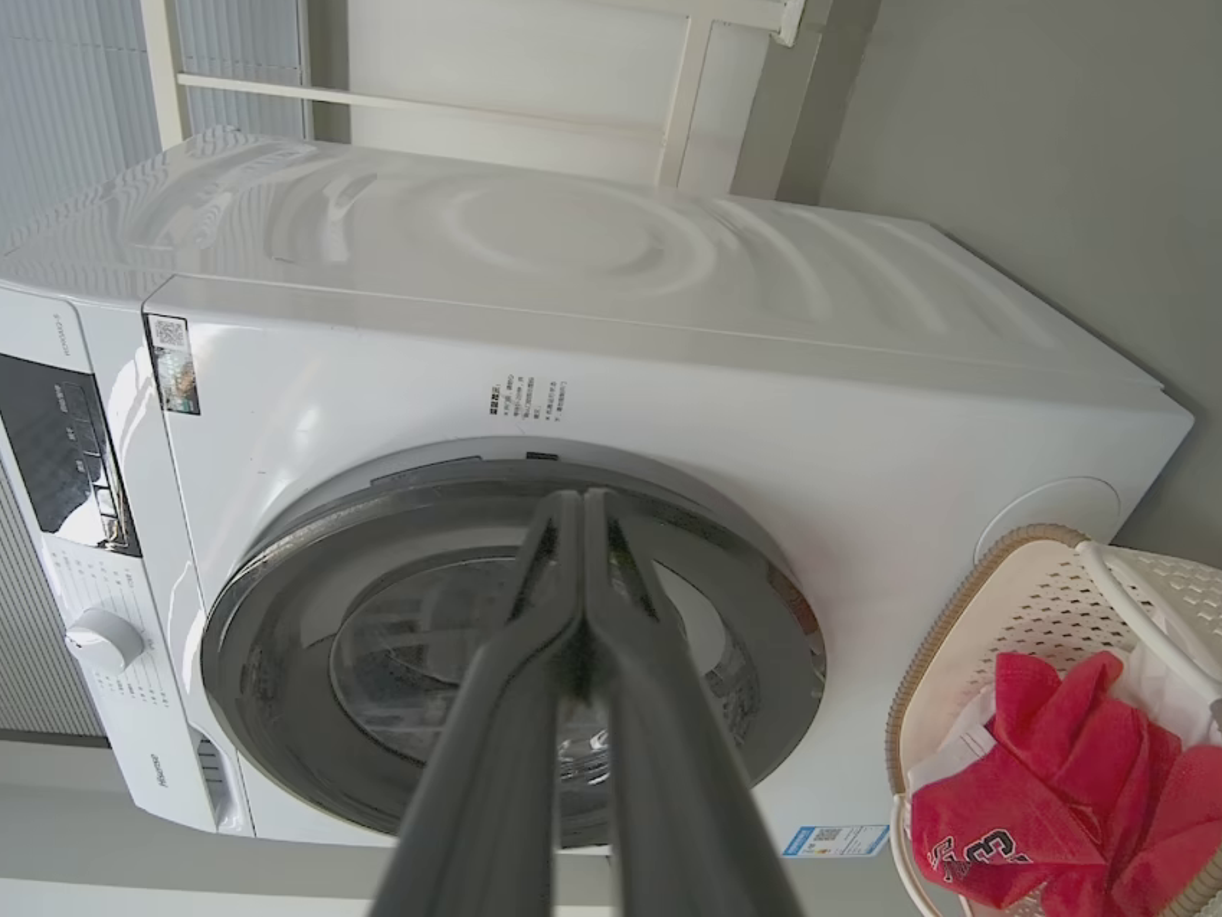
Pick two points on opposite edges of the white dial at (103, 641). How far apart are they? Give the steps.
True size ≈ 5.6 cm
Endpoints: (78, 616), (128, 666)
Apparent size = √((128 − 78)² + (666 − 616)²) = 71 px
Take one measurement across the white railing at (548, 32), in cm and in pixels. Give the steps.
True size ≈ 95.5 cm
Endpoints: (146, 32), (796, 32)
Apparent size = 796 − 146 = 650 px
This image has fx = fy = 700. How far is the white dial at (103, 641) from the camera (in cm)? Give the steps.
Depth = focal length × true size / apparent size = 700 × 5.6 / 71 = 55.2 cm
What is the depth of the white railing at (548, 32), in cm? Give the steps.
Depth = focal length × true size / apparent size = 700 × 95.5 / 650 = 102.8 cm
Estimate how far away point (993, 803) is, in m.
0.435
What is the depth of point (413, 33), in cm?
110.4
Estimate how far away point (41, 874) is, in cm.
167.2
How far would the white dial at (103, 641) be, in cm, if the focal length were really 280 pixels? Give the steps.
Depth = focal length × true size / apparent size = 280 × 5.6 / 71 = 22.1 cm
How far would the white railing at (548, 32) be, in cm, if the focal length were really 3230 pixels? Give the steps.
Depth = focal length × true size / apparent size = 3230 × 95.5 / 650 = 474.6 cm
